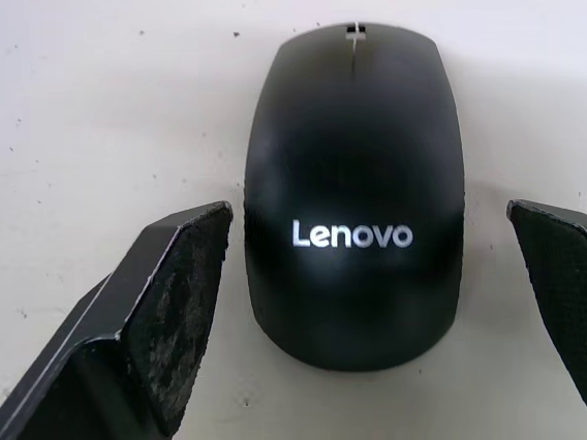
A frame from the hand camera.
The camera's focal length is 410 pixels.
- Can you estimate how wide the glossy black mouse cover actually is? Report lengths in meters.
- 0.05m wide.
